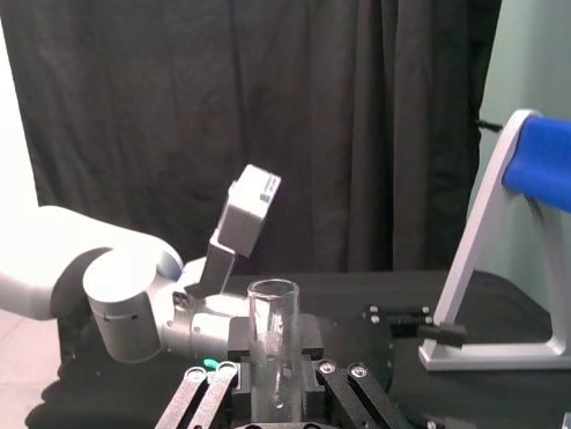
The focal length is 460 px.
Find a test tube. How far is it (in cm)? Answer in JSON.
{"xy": [276, 382], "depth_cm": 14.4}
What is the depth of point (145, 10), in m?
1.185
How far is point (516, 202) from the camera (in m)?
1.159
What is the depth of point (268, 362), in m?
0.145
